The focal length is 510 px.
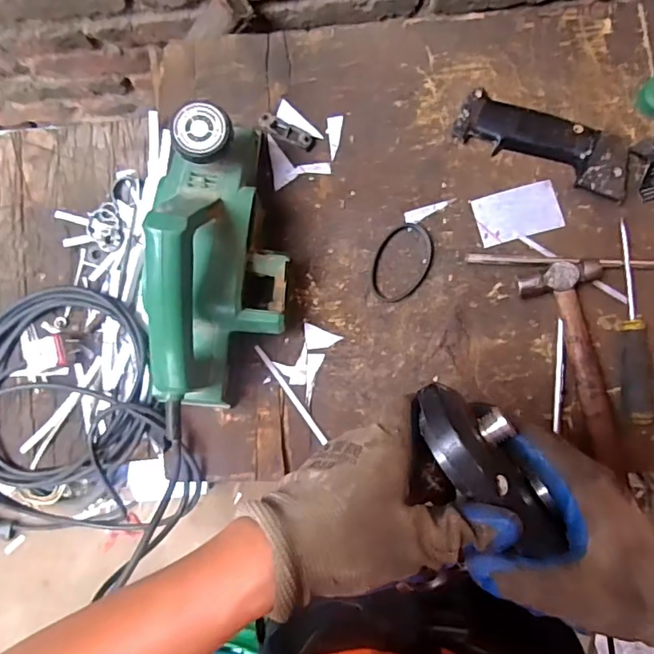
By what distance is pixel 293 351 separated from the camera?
1.735 feet

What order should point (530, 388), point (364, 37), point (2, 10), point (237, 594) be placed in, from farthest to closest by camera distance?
point (2, 10), point (364, 37), point (530, 388), point (237, 594)

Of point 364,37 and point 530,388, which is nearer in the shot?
point 530,388

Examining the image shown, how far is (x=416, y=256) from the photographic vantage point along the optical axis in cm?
51.9

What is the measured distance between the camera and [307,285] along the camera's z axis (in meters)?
0.531

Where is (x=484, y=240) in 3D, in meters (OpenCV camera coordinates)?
(0.158, -0.087, 0.517)

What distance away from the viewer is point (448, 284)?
0.517 m

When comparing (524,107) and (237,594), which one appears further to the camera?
(524,107)

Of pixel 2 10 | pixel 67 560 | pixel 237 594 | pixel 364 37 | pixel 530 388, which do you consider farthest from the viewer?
pixel 67 560

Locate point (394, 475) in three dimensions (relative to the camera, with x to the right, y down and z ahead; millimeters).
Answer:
(35, 77, 266)

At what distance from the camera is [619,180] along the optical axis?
496 millimetres

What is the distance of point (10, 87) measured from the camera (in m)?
0.876

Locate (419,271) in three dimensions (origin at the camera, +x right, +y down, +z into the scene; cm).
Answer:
(9.3, -5.6, 51.7)

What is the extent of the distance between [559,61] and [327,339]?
373 mm

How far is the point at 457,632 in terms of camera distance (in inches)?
16.50

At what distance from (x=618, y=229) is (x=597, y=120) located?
0.117 metres

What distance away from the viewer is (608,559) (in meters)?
0.268

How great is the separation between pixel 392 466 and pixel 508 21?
0.499 meters

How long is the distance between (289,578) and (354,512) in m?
0.044

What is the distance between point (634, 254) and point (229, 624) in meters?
0.480

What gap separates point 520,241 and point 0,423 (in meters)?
0.580

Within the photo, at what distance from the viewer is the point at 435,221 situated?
0.522 meters

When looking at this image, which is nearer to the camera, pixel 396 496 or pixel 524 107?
pixel 396 496
